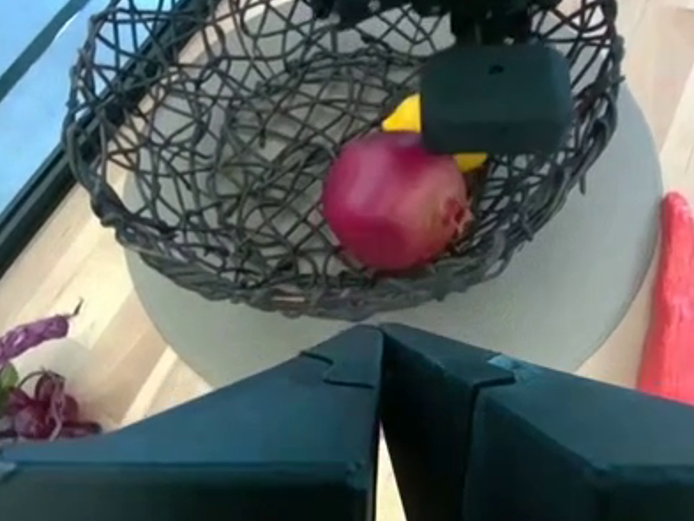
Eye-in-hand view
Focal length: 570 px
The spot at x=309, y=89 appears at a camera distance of 461 mm.
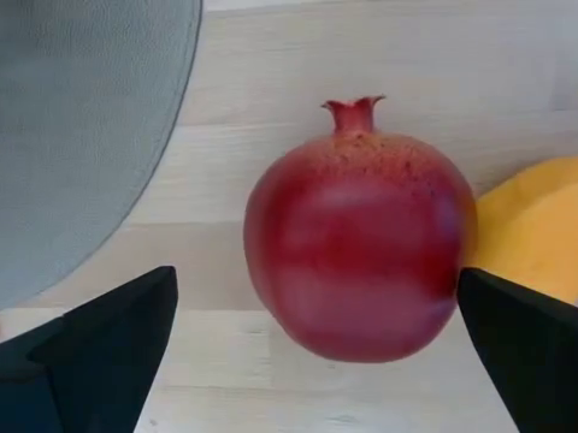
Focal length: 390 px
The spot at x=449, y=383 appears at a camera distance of 202 mm.
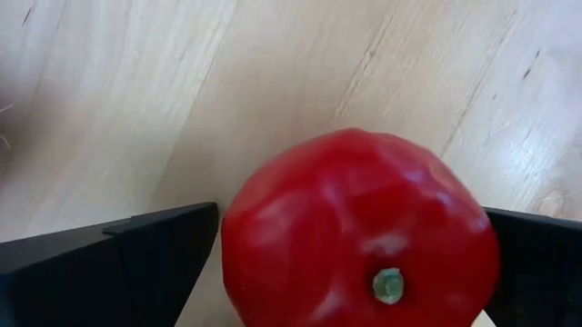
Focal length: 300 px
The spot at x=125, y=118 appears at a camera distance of 105 mm.
